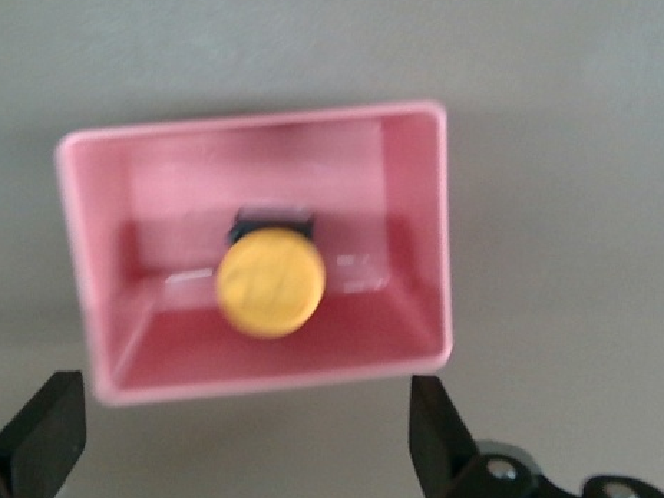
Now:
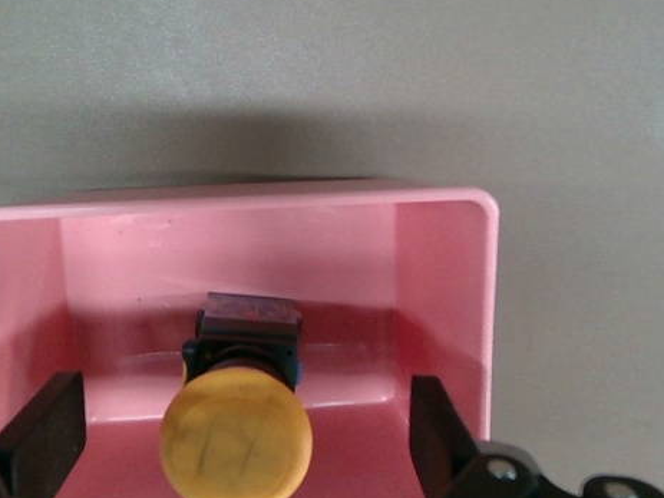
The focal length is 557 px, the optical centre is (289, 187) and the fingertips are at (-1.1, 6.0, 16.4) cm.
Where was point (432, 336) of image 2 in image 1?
[407, 228]
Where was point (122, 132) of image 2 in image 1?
[171, 85]
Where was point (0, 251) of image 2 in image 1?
[100, 165]
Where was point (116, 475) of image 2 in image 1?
[183, 340]
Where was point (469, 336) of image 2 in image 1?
[431, 219]
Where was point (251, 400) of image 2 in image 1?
[281, 247]
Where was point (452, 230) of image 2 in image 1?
[414, 140]
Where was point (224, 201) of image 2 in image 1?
[251, 122]
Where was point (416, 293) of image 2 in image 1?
[394, 196]
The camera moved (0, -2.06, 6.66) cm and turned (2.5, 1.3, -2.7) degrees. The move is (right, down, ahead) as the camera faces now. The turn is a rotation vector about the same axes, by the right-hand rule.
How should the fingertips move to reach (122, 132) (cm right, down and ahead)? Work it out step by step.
Match in image 1: (171, 85)
Lens distortion: small
Corrected for the turn = (171, 85) rotated by (-2.5, -1.3, 2.7) degrees = (163, 104)
Shift in x = 163 - 122 = 41 px
Pixels from centre = 163 - 289 = -126 px
Depth = (focal length * move right - pixels from centre * move ahead) / shift = (557 * 0 - (-126) * 6.66) / 41 = (0 - (-839.16)) / 41 = 839.16 / 41 = 20.5 cm
Right of the camera = (x - centre x) * depth / focal length = (122 - 289) * 20.5 / 557 = -6.1 cm
Down from the camera = (y - centre y) * depth / focal length = (132 - 187) * 20.5 / 557 = -2.0 cm
Offset = (right, down, depth) - fingertips = (-6.1, -2.0, 20.5) - (-1.1, 6.0, 16.4) = (-5.0, -8.0, 4.1) cm
Between the fingers? no
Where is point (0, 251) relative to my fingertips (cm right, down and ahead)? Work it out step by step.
Match in image 1: (100, 165)
Lens distortion: small
Corrected for the turn = (100, 165) rotated by (-2.5, -1.3, 2.7) degrees = (87, 180)
Shift in x = 87 - 0 = 87 px
Pixels from centre = 87 - 289 = -202 px
Depth = (focal length * move right - pixels from centre * move ahead) / shift = (557 * 0 - (-202) * 6.66) / 87 = (0 - (-1345.32)) / 87 = 1345.32 / 87 = 15.5 cm
Right of the camera = (x - centre x) * depth / focal length = (0 - 289) * 15.5 / 557 = -8.0 cm
Down from the camera = (y - centre y) * depth / focal length = (251 - 187) * 15.5 / 557 = 1.8 cm
Offset = (right, down, depth) - fingertips = (-8.0, 1.8, 15.5) - (-1.1, 6.0, 16.4) = (-6.9, -4.2, -0.9) cm
Between the fingers? no
